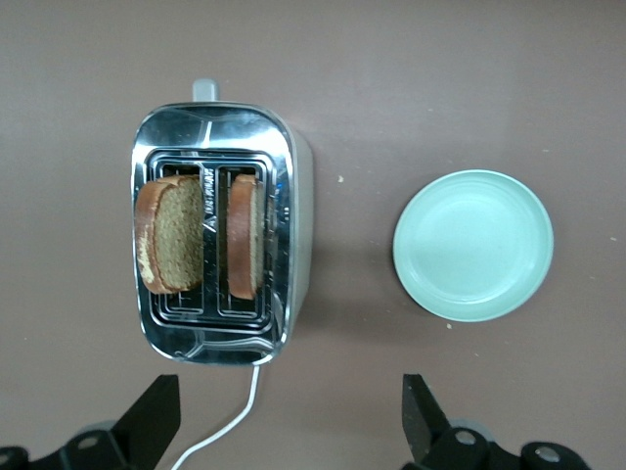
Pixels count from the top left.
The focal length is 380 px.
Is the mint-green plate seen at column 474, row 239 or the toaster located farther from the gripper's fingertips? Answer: The mint-green plate.
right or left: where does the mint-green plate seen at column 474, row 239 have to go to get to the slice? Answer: Left.
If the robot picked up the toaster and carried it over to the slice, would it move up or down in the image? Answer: Down.
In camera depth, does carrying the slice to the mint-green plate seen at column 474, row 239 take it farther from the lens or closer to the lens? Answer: Farther.
